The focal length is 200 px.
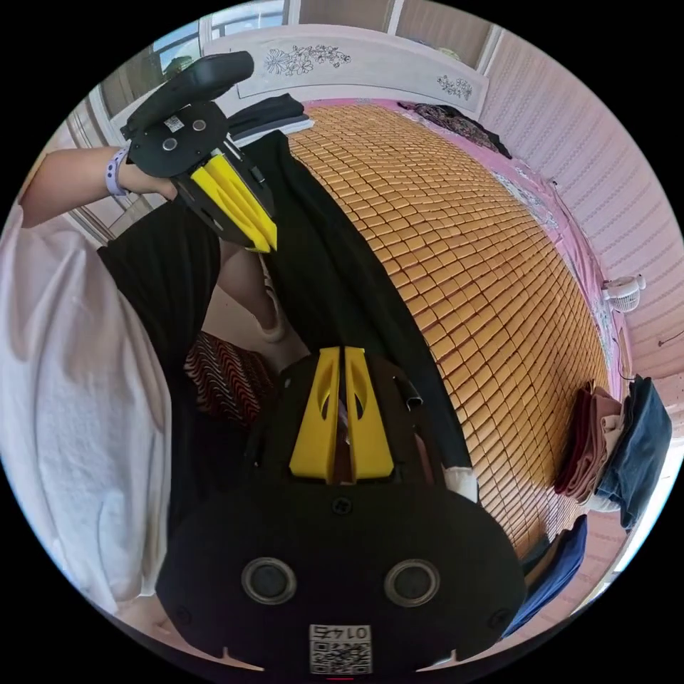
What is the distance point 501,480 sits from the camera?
0.886 ft

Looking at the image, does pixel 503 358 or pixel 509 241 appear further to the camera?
pixel 509 241

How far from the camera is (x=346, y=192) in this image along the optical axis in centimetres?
37.6

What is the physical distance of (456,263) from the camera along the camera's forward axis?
0.359 meters

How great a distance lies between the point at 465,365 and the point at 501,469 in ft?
0.750

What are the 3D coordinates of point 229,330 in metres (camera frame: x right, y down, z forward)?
(-0.580, -0.098, 0.914)

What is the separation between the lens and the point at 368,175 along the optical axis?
15.61 inches

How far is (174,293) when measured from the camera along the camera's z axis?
9.25 inches

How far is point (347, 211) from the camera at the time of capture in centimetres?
36.2

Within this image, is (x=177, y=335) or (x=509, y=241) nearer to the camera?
(x=177, y=335)

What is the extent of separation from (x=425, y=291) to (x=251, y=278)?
514mm

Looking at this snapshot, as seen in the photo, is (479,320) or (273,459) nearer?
(273,459)

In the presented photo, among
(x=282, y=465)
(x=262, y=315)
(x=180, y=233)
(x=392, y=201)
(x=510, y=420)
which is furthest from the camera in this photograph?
(x=262, y=315)

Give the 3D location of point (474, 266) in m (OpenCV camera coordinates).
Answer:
(0.292, -0.186, 0.368)

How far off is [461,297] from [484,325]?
0.072 meters

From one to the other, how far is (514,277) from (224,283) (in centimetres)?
81.6

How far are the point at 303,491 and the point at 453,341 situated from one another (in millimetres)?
343

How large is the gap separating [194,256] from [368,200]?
0.375 m

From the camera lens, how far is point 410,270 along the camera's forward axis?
34.3 cm

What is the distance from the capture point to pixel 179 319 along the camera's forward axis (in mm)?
247

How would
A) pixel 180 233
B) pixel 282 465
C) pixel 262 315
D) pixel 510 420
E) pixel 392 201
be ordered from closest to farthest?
1. pixel 282 465
2. pixel 180 233
3. pixel 510 420
4. pixel 392 201
5. pixel 262 315

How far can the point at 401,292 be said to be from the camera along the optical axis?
333 mm

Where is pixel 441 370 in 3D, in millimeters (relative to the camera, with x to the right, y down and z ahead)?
(165, 35, 316)
